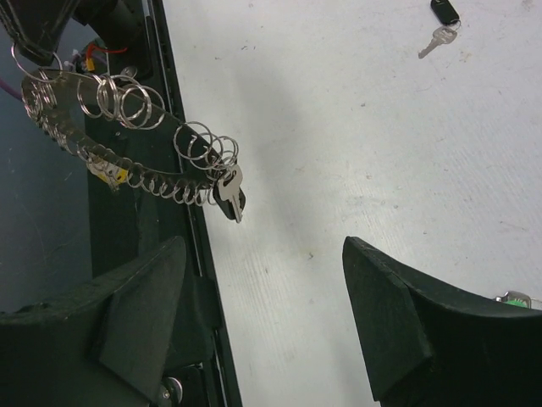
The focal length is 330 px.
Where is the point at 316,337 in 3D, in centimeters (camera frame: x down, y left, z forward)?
(13.0, -4.5, 32.0)

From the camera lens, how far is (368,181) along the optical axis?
36.0 cm

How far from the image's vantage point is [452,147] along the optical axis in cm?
35.0

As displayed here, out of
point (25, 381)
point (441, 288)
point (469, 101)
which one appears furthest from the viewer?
point (469, 101)

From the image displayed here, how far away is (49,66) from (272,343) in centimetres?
28.8

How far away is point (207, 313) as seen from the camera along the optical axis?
14.04 inches

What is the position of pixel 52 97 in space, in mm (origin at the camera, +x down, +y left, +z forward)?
(-55, 114, 174)

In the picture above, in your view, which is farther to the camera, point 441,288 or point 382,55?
point 382,55

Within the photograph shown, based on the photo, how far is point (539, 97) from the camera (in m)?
0.344

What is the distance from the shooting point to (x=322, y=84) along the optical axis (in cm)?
42.0

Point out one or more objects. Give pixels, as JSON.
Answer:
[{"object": "keyring", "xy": [127, 162]}, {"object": "black-headed key", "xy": [230, 197]}]

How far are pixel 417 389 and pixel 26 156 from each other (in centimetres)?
61.4

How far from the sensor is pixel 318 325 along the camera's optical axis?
1.061 feet

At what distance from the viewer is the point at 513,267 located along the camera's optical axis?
0.976 ft

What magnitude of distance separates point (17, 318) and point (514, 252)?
0.363m

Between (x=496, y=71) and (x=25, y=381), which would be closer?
(x=25, y=381)

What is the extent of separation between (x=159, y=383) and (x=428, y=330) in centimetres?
9.3

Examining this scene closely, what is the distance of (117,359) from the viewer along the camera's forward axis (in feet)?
0.273
